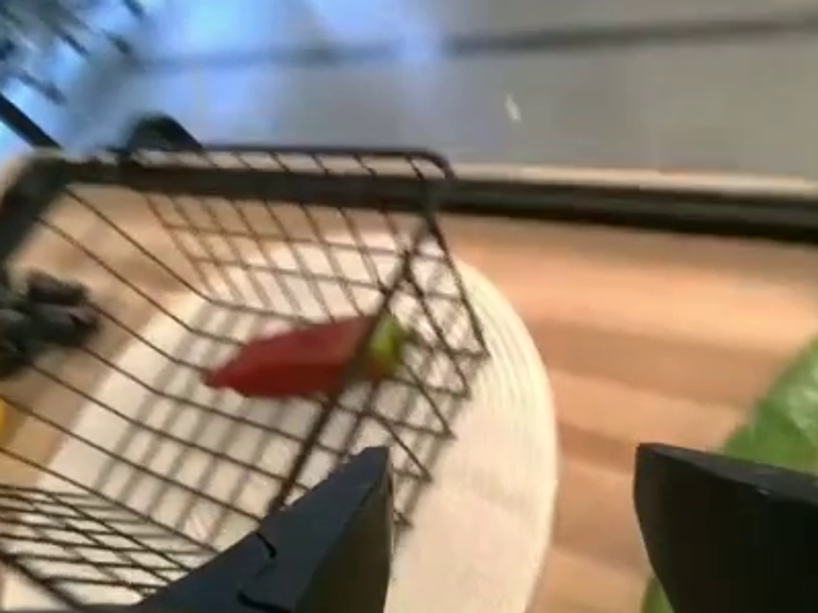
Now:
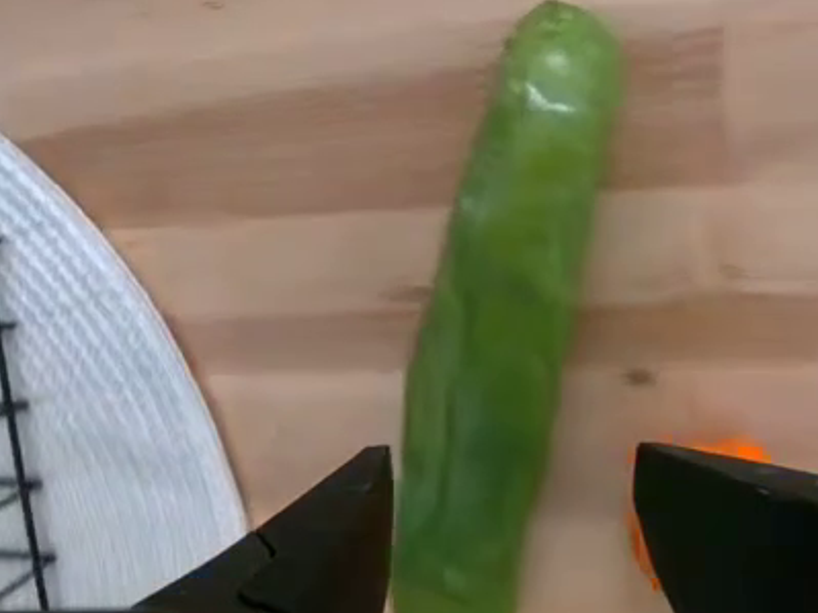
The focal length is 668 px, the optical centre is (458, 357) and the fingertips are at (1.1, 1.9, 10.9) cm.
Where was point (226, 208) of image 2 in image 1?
[619, 380]
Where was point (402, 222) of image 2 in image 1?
[715, 411]
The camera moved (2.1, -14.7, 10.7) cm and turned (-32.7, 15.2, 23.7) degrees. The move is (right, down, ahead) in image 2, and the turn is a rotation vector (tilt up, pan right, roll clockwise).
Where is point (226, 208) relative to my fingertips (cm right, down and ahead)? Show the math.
In image 1: (619, 380)
Lens distortion: small
Without the rotation = (619, 380) rotated by (32.7, -15.2, -23.7) degrees = (357, -68)
Parallax in y = -68 − 208 = -276 px
Pixels from centre = -68 − 357 = -425 px
Depth = (focal length × move down − pixels from centre × move ahead) / parallax = (668 × (-14.7) − (-425) × 10.7) / (-276) = (-9819.6 − (-4547.5)) / (-276) = -5272.1 / (-276) = 19.1 cm
Right of the camera = (x − centre x) × depth / focal length = (226 − 458) × 19.1 / 668 = -6.6 cm
Down from the camera = (y − centre y) × depth / focal length = (208 − 357) × 19.1 / 668 = -4.3 cm
Offset = (right, down, depth) − fingertips = (-6.6, -4.3, 19.1) − (1.1, 1.9, 10.9) = (-7.7, -6.2, 8.2) cm
Between the fingers? no
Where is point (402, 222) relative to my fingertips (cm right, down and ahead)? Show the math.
In image 1: (715, 411)
Lens distortion: small
Without the rotation = (715, 411) rotated by (32.7, -15.2, -23.7) degrees = (466, -68)
Parallax in y = -68 − 222 = -290 px
Pixels from centre = -68 − 357 = -425 px
Depth = (focal length × move down − pixels from centre × move ahead) / parallax = (668 × (-14.7) − (-425) × 10.7) / (-290) = (-9819.6 − (-4547.5)) / (-290) = -5272.1 / (-290) = 18.2 cm
Right of the camera = (x − centre x) × depth / focal length = (402 − 458) × 18.2 / 668 = -1.5 cm
Down from the camera = (y − centre y) × depth / focal length = (222 − 357) × 18.2 / 668 = -3.7 cm
Offset = (right, down, depth) − fingertips = (-1.5, -3.7, 18.2) − (1.1, 1.9, 10.9) = (-2.6, -5.6, 7.3) cm
Between the fingers? no
